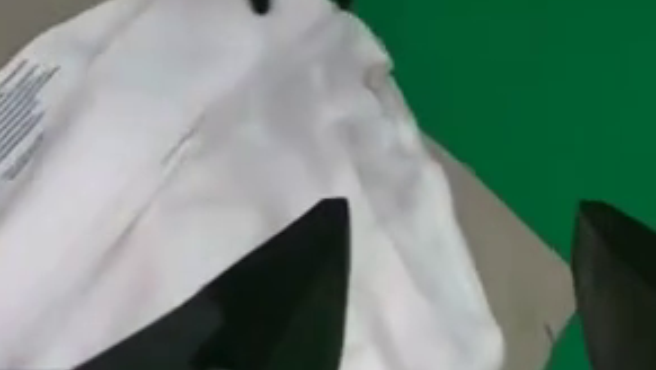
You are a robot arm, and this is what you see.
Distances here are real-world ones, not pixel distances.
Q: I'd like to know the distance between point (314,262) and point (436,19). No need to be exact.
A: My estimate is 354 mm.
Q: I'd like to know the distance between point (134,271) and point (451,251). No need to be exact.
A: My estimate is 101 mm.
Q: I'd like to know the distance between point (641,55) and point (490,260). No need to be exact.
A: My estimate is 226 mm.
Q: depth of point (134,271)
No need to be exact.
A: Approximately 227 mm.
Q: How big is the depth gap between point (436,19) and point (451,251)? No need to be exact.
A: Depth difference is 170 mm.
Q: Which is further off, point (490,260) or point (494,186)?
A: That would be point (494,186).
